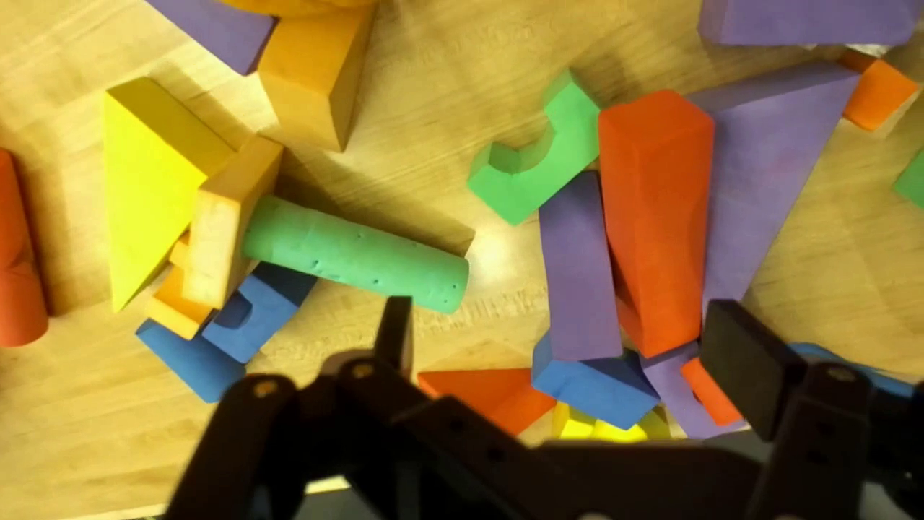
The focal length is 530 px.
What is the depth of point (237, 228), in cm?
27.0
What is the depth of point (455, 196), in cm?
32.4
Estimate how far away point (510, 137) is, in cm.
29.9
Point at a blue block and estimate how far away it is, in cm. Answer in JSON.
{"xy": [598, 385], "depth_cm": 33.3}
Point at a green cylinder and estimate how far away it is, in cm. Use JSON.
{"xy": [299, 239], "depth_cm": 29.8}
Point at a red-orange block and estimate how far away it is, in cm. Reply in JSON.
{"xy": [655, 131], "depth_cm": 22.2}
